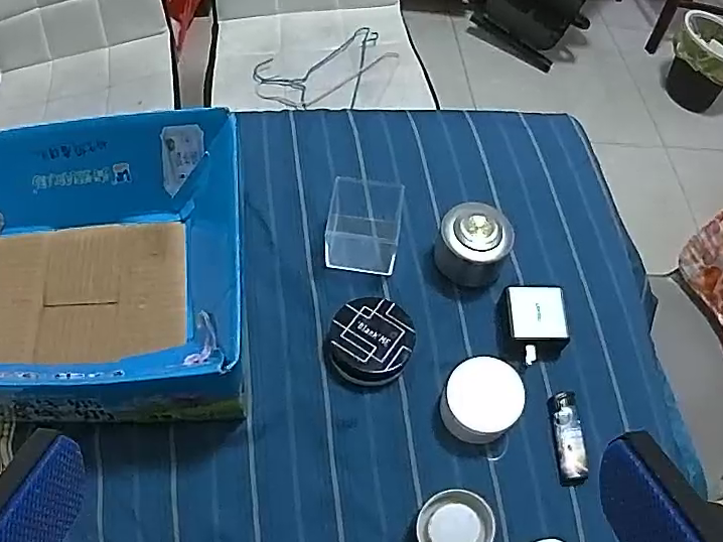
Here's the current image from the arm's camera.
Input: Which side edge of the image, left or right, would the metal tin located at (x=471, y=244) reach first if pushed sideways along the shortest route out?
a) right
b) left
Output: a
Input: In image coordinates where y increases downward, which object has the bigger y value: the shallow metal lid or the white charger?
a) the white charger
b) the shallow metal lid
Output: b
